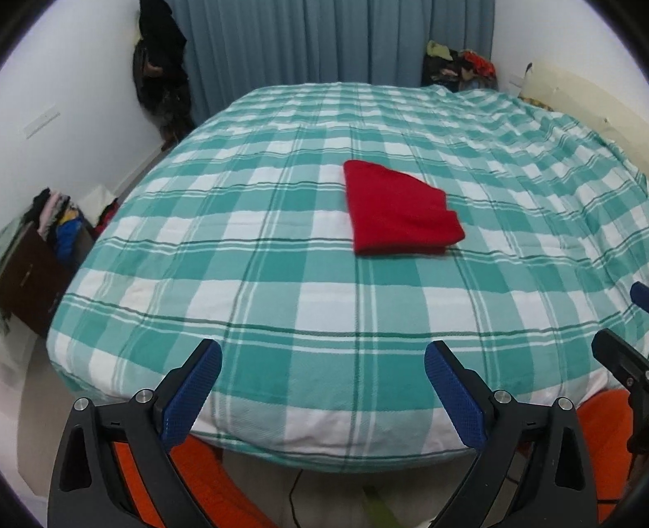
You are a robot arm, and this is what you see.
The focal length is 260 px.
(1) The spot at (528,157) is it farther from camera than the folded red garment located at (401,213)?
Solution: yes
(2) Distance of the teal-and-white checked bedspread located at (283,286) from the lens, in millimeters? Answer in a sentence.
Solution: The distance from the camera to the teal-and-white checked bedspread located at (283,286) is 363 millimeters.
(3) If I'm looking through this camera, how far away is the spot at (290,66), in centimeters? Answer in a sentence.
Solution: The distance from the camera to the spot at (290,66) is 178.2 centimeters.
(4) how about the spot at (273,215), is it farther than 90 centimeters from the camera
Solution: no
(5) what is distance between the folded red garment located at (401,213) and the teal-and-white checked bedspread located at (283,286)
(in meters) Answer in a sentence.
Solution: The distance separating the folded red garment located at (401,213) and the teal-and-white checked bedspread located at (283,286) is roughly 0.245 meters.
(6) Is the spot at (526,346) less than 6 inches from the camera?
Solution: no
